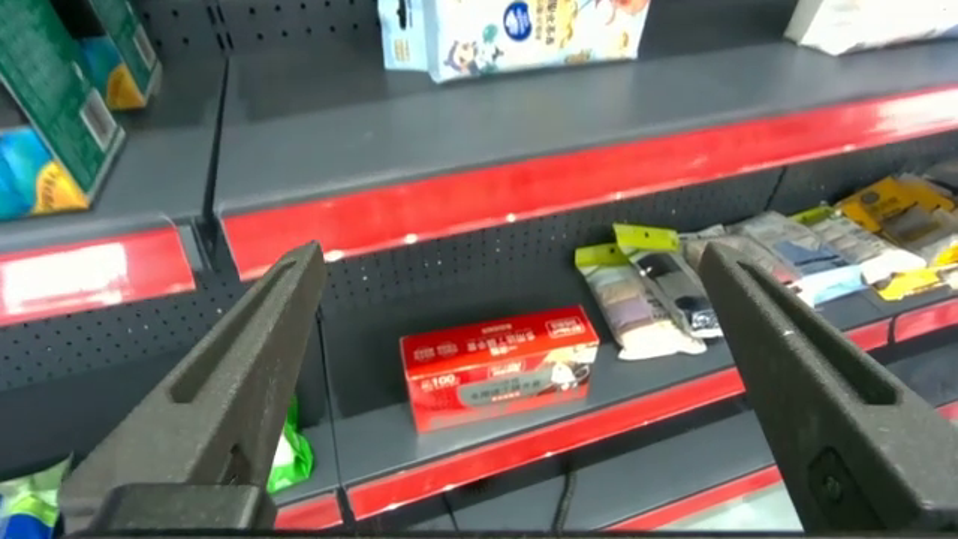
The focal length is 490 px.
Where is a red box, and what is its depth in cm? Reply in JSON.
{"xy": [502, 367], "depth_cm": 58.5}
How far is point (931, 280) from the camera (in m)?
0.813
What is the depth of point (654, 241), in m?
0.831
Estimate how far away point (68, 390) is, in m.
0.719
